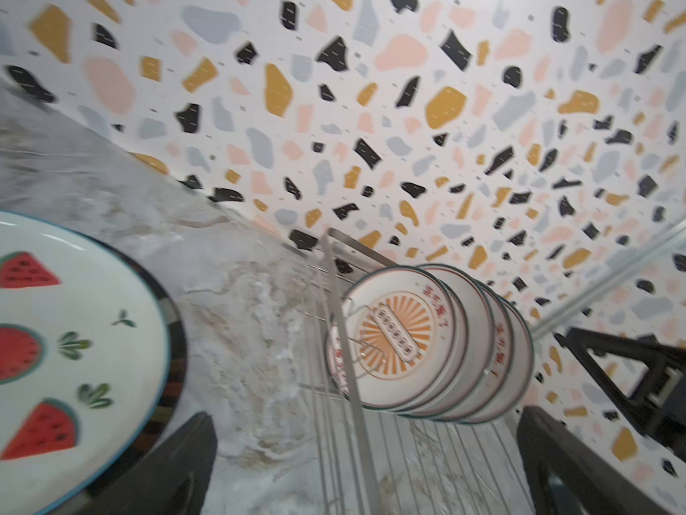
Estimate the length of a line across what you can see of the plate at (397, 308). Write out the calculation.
Physical size ≈ 16.5 cm
Opposite edges: (390, 267), (414, 398)
Size in the image = √((414 - 390)² + (398 - 267)²) = 133 px
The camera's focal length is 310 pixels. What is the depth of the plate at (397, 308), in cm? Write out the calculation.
Distance = focal length · physical size / size in the image = 310 · 16.5 / 133 = 38.5 cm
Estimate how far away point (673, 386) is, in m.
0.213
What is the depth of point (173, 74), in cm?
40.2
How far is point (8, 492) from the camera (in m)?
0.162
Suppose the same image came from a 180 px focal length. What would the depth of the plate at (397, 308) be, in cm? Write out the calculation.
Distance = focal length · physical size / size in the image = 180 · 16.5 / 133 = 22.3 cm
